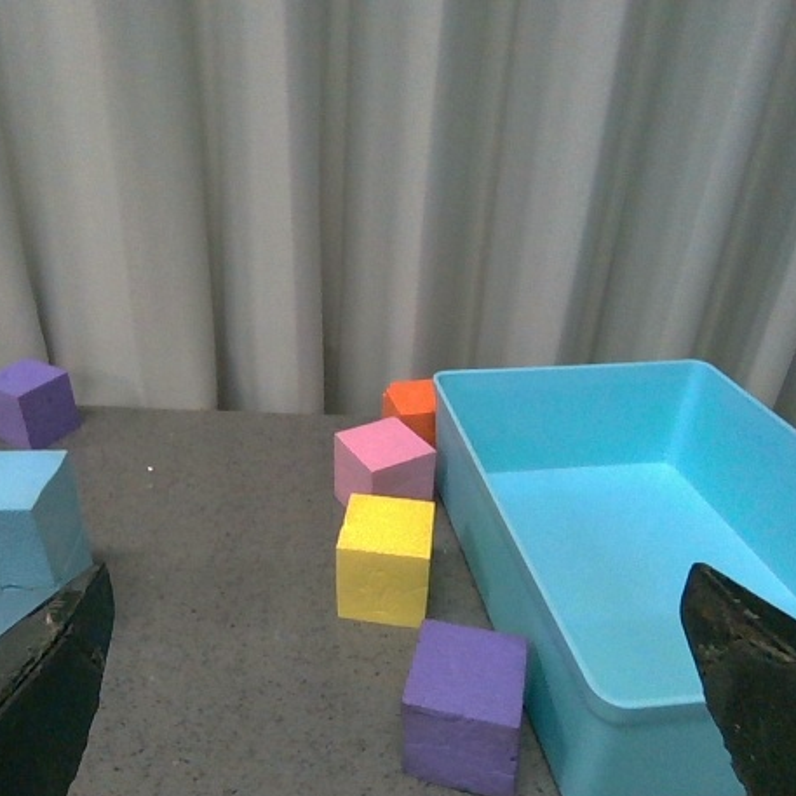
What's the fingertip-to-target distance if the target is the purple cube at (462, 695)?
about 275 mm
To center the gripper on the yellow cube at (385, 539), go left or right?
right
Advance the TCP 140 mm along its approach direction: would it remain short of the yellow cube at (385, 539)?
yes
